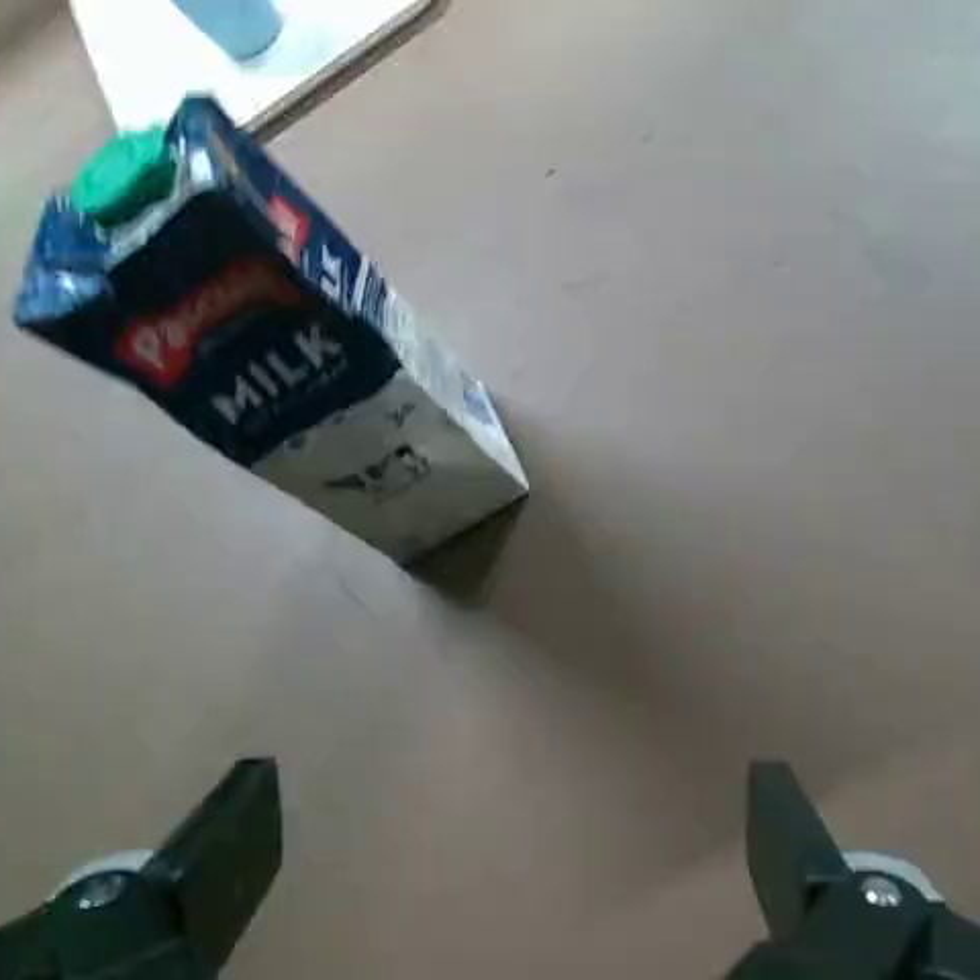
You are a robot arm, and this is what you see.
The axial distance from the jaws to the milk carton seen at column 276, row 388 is 11.0 cm.
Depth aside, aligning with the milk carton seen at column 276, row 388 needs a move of 8.5 cm left and 7.6 cm up.
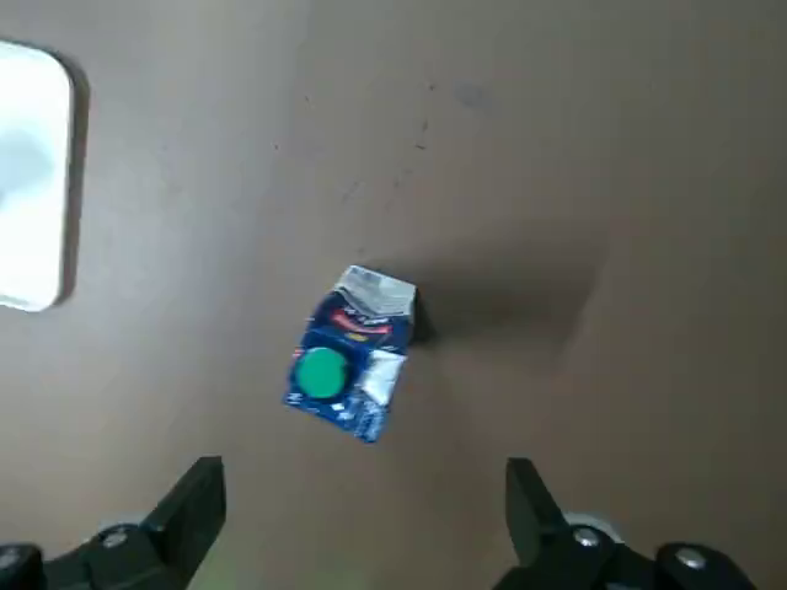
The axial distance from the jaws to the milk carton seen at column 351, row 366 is 16.2 cm.
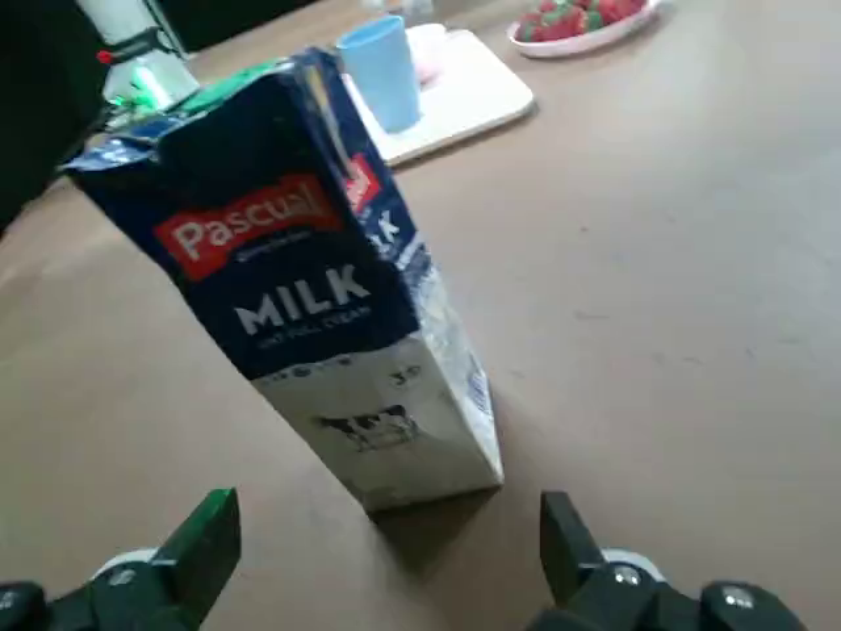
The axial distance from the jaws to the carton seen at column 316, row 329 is 2.2 cm.
